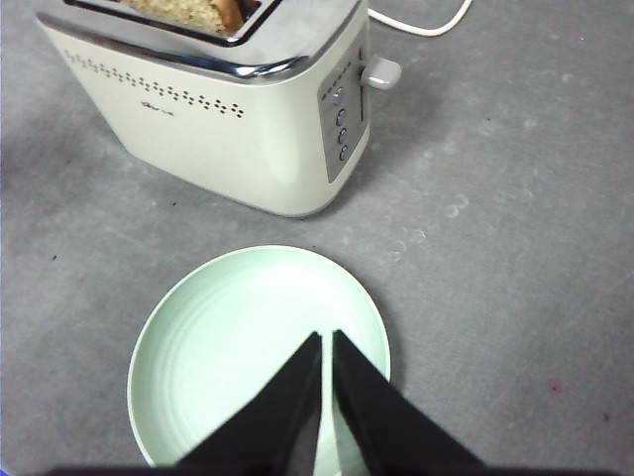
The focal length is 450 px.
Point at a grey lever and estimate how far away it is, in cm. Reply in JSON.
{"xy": [381, 73], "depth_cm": 35.1}
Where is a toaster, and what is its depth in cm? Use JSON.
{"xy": [254, 113], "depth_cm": 30.7}
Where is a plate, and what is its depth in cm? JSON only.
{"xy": [228, 326], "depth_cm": 38.2}
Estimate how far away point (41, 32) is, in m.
0.64
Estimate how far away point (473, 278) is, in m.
0.39
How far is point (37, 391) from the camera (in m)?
0.37
